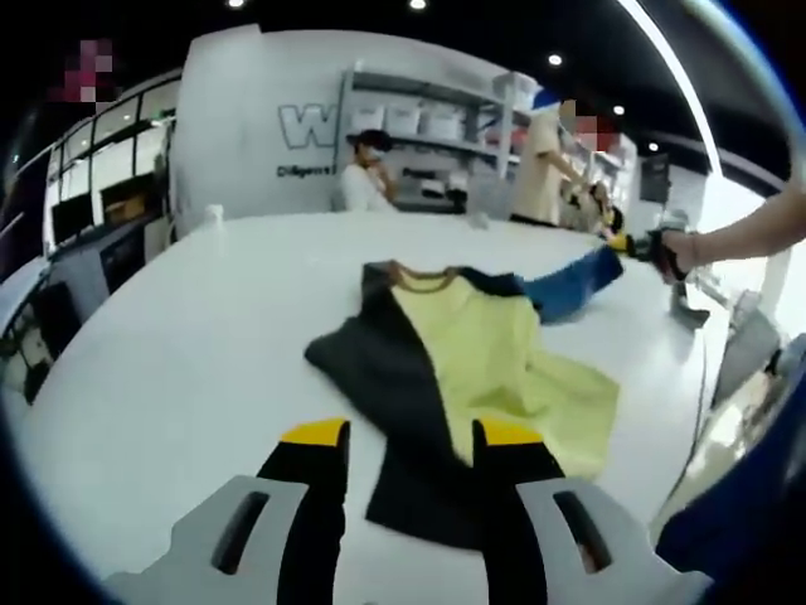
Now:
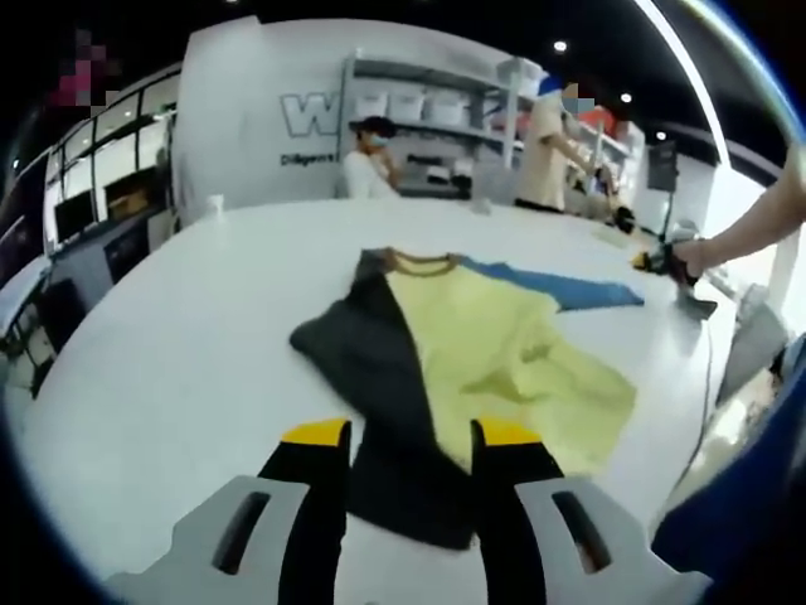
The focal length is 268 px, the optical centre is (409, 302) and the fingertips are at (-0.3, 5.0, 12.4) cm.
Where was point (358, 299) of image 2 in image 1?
[369, 315]
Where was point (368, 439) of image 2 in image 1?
[391, 455]
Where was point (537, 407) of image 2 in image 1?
[542, 421]
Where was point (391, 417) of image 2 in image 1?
[411, 431]
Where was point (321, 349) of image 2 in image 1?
[337, 364]
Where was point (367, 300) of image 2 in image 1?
[378, 316]
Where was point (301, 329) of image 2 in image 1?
[316, 344]
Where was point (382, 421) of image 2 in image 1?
[402, 435]
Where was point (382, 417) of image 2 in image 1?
[404, 434]
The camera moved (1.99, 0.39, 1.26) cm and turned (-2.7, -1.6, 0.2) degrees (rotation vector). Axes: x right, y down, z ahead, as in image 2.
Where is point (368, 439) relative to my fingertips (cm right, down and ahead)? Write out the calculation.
Match in image 1: (391, 455)
Lens distortion: too large to triangulate
Depth ≈ 18.1 cm
Right of the camera ≈ -3.1 cm
Down from the camera ≈ 10.3 cm
From the fingertips = (right, down, depth) - fingertips = (-3.1, 10.3, 18.1) - (-0.3, 5.0, 12.4) = (-2.8, 5.3, 5.7) cm
Would closing now pinch that exact spot? no
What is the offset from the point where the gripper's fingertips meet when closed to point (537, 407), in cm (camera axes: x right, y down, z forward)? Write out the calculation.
Match in image 1: (542, 421)
Lens distortion: too large to triangulate
Depth ≈ 20.6 cm
Right of the camera ≈ 11.4 cm
Down from the camera ≈ 9.4 cm
From the fingertips = (right, down, depth) - fingertips = (11.4, 9.4, 20.6) - (-0.3, 5.0, 12.4) = (11.7, 4.4, 8.2) cm
Would closing now pinch that exact spot? no
